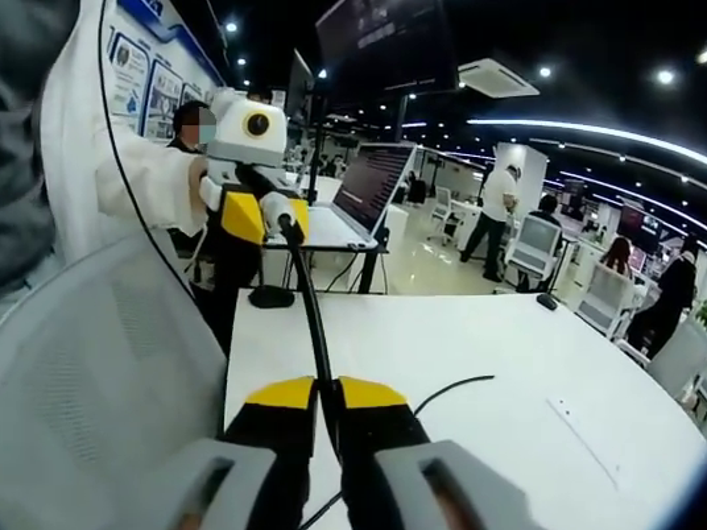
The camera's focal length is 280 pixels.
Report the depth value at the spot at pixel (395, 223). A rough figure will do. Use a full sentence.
The spot at pixel (395, 223) lies at roughly 210 cm from the camera.
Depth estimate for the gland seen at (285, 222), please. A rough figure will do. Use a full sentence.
The distance from the camera to the gland seen at (285, 222) is 17 cm.
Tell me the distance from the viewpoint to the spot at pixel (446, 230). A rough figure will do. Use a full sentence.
The range from the camera to the spot at pixel (446, 230) is 450 cm.
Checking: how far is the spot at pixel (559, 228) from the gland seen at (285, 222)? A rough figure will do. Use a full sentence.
distance from the spot at pixel (559, 228) to the gland seen at (285, 222) is roughly 279 cm
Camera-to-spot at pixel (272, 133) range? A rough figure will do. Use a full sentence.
The spot at pixel (272, 133) has a depth from the camera of 24 cm.
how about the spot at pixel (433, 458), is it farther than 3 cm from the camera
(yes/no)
Yes.
